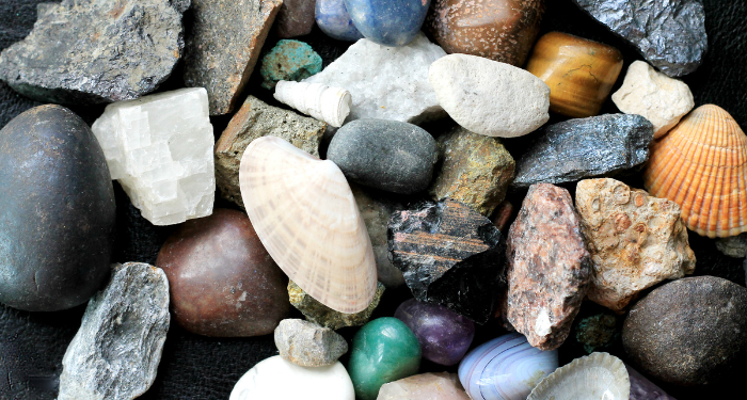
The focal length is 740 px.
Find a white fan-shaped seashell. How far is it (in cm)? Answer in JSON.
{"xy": [310, 222], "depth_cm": 17.2}
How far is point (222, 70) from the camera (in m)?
0.183
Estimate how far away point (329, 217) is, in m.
0.170
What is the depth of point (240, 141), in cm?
18.1
